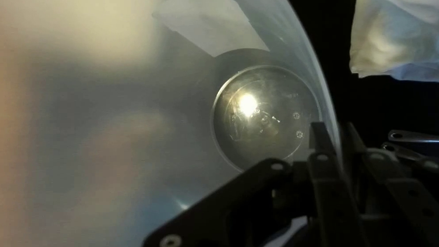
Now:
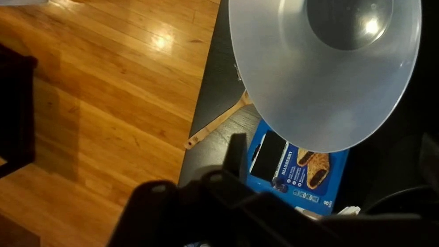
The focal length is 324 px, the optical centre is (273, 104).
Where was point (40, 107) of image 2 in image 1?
out of view
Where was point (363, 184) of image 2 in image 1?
hidden
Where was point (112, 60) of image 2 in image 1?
out of view
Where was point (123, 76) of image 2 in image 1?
out of view
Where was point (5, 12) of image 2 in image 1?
out of view
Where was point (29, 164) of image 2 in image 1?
out of view
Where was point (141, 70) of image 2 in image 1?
out of view
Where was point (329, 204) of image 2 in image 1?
out of view
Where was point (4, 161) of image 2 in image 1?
out of view
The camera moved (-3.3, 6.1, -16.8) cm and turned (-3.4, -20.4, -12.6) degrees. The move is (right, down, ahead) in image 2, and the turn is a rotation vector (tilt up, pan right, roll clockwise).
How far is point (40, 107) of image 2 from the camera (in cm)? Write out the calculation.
In image 1: out of view, so can't triangulate
Depth by eye ≈ 206.0 cm
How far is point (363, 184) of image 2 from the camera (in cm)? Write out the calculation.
In image 1: hidden, so can't triangulate
Depth by eye ≈ 72.2 cm
